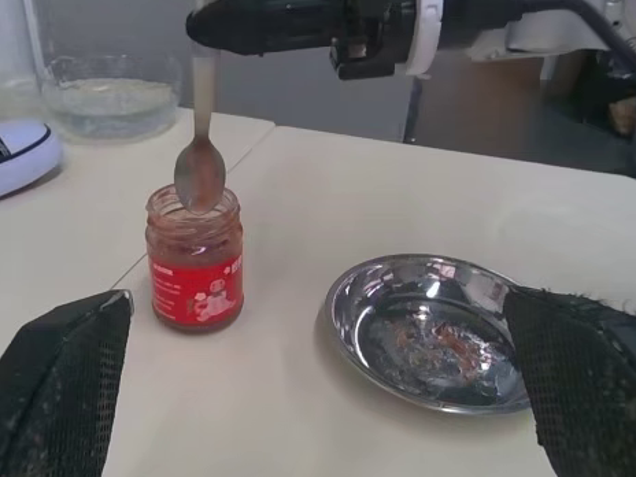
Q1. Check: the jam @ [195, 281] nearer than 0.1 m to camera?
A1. No

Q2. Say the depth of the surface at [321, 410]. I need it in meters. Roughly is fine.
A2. 0.28

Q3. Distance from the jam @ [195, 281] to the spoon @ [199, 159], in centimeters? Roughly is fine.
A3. 7

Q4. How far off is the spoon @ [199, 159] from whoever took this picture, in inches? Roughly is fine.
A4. 11

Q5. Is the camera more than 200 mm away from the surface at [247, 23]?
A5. Yes

